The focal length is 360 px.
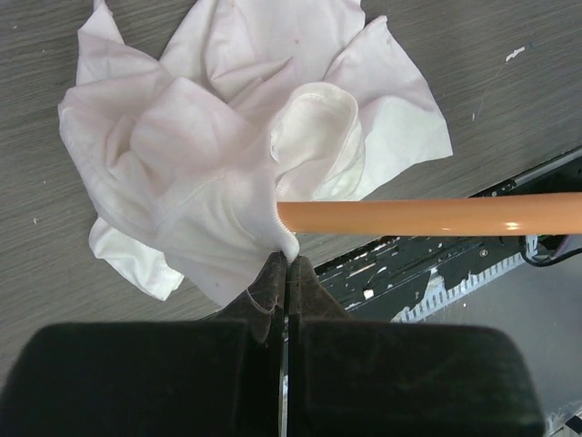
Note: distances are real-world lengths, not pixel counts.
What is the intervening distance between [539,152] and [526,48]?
0.446 feet

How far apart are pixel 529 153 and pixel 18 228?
1.919 ft

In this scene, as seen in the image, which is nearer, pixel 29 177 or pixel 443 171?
pixel 29 177

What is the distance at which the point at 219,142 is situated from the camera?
187 mm

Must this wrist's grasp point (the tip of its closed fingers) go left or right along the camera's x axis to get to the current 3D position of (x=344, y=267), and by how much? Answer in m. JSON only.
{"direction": "right", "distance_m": 0.064}

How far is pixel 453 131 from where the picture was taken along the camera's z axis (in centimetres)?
42.3

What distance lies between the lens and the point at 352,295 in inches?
16.86

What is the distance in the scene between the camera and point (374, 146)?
1.258ft

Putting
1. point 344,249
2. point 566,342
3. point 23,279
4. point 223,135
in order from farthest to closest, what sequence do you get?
point 566,342
point 344,249
point 23,279
point 223,135

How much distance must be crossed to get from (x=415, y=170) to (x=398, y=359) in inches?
16.30

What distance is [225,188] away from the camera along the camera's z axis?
0.494ft

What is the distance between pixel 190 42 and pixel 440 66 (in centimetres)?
27.1

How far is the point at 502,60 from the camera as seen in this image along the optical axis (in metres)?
0.423

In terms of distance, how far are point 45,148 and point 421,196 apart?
38.6 centimetres

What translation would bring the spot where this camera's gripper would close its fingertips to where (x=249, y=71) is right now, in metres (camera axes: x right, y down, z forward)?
(-0.033, -0.142, 0.151)

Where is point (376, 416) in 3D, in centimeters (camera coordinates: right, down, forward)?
(0.7, 1.7, 3.0)

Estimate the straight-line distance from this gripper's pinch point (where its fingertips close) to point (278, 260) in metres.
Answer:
0.019

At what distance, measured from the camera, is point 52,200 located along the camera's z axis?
30.1 cm

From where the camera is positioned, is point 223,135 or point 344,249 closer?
point 223,135

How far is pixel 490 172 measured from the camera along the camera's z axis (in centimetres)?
45.8

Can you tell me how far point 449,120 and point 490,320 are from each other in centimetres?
30.4

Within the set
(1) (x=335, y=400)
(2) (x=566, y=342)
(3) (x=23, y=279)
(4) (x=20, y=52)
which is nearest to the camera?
(1) (x=335, y=400)

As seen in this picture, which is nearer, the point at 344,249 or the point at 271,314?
the point at 271,314

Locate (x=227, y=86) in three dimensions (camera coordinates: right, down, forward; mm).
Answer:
(-53, -111, 297)

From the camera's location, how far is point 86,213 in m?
0.312

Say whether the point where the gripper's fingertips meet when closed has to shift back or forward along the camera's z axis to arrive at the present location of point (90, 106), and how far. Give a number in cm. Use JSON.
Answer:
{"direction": "forward", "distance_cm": 9.1}

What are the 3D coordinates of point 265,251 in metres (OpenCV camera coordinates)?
(-0.010, 0.013, 0.145)
